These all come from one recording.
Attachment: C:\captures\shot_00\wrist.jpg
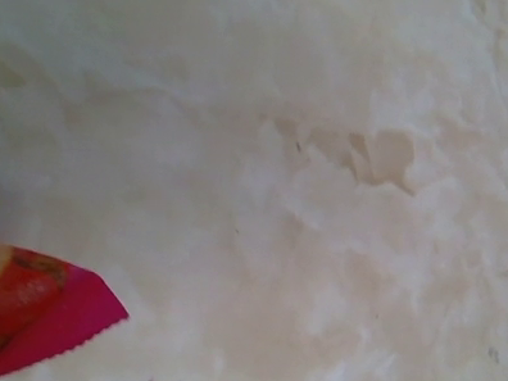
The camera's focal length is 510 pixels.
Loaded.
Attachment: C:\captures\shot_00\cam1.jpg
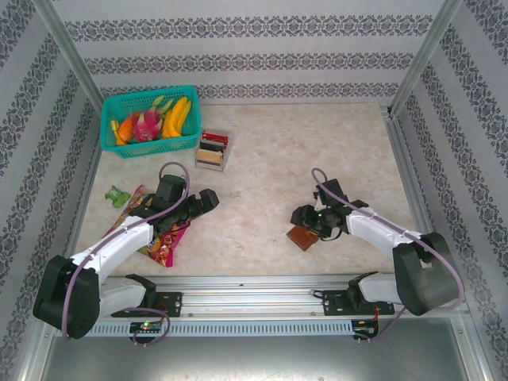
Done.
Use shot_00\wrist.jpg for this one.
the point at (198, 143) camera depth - 17.6 centimetres.
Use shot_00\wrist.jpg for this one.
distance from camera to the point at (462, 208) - 24.7 centimetres.
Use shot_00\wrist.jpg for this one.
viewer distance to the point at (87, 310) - 11.5 centimetres.
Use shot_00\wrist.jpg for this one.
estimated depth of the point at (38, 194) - 14.9 centimetres.
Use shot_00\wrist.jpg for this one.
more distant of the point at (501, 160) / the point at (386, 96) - The point at (501, 160).
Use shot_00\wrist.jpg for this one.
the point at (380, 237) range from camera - 21.8 centimetres.
